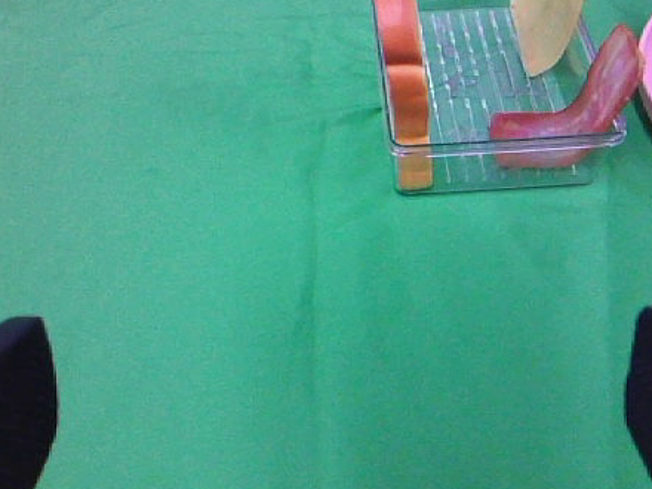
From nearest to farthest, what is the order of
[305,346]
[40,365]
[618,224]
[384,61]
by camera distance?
[40,365]
[384,61]
[305,346]
[618,224]

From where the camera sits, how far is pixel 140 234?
17.18 inches

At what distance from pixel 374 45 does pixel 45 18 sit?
0.832 ft

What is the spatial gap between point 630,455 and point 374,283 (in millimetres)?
149

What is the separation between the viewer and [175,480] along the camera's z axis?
1.173ft

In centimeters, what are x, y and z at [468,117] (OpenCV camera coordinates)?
(9.5, -8.3, 47.6)

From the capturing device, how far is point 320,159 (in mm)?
462

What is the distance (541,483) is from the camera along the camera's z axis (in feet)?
1.144

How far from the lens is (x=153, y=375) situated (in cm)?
38.7

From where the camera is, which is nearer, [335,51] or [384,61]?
[384,61]

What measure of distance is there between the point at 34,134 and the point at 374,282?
25.1 centimetres

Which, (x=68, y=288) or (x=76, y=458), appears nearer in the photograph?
(x=76, y=458)

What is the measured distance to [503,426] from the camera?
364mm

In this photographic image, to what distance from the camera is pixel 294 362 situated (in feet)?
1.270

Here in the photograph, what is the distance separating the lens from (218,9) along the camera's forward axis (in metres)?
0.551

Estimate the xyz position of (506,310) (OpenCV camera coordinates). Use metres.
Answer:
(0.097, 0.035, 0.398)

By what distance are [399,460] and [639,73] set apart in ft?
0.773

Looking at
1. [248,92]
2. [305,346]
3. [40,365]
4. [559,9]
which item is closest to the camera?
[40,365]

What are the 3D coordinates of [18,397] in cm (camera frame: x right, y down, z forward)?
(-4.5, 2.2, 11.1)

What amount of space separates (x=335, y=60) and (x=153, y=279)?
0.206 meters

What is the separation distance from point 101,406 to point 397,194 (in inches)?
7.92

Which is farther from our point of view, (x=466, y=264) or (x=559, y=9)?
(x=559, y=9)

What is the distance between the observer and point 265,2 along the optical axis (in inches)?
21.75
